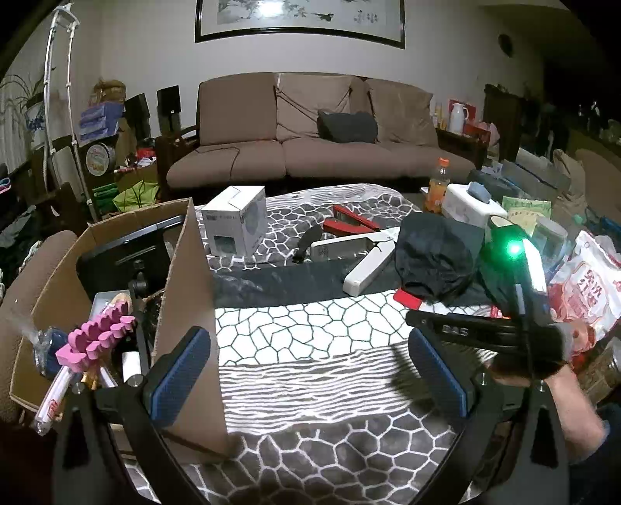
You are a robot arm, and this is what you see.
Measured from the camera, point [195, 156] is 110 centimeters away.
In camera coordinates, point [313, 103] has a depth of 130 centimeters.
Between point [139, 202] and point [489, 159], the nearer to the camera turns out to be point [139, 202].
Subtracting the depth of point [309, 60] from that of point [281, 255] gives -92 centimeters.
